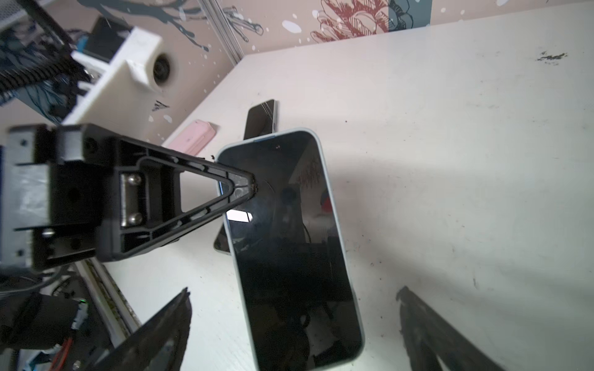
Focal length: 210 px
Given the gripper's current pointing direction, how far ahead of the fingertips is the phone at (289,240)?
45 millimetres
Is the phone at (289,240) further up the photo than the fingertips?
yes
